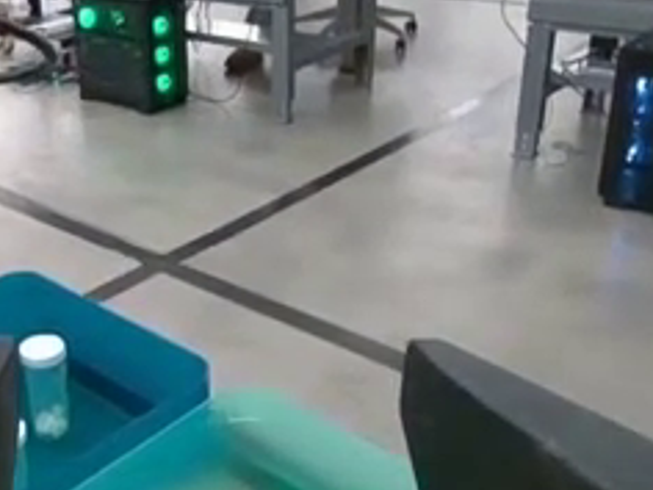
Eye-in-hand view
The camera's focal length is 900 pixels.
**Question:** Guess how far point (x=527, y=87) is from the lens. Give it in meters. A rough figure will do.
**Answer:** Roughly 3.52 m from the viewpoint.

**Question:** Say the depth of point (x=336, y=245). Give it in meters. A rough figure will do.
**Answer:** Maybe 2.81 m.

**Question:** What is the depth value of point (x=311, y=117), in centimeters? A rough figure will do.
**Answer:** About 391 cm from the camera.

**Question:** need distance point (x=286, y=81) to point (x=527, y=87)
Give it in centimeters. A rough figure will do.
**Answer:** ~96 cm

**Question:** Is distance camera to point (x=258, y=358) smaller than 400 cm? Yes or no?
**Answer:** Yes.

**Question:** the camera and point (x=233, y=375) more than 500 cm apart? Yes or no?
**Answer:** No.

